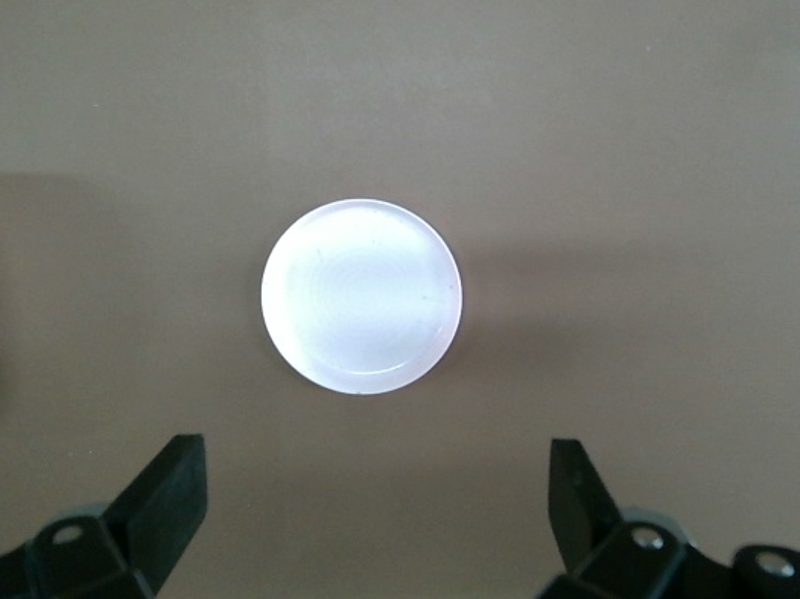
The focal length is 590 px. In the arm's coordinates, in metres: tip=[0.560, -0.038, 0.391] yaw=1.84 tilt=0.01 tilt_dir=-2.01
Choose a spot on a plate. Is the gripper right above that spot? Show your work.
Plate: pixel (362, 288)
Spot straight below the gripper: (410, 256)
Error right in the picture ≈ -0.046 m
Error up in the picture ≈ -0.030 m
Picture right, in the arm's axes = (cos(yaw), sin(yaw)) = (cos(1.84), sin(1.84)) = (-0.266, 0.964)
Picture up, in the arm's axes = (-sin(yaw), cos(yaw)) = (-0.964, -0.266)
Move = error right × picture right + error up × picture up = -0.046 × (-0.266, 0.964) + (-0.030) × (-0.964, -0.266) = (0.041, -0.036) m
Goal = tip + move = (0.560, -0.038) + (0.041, -0.036) = (0.601, -0.074) m
Length of the move = √(0.041² + (-0.036)²) = 0.055 m
Lined up (within 0.02 m)? 0.055 ≥ 0.02, so no
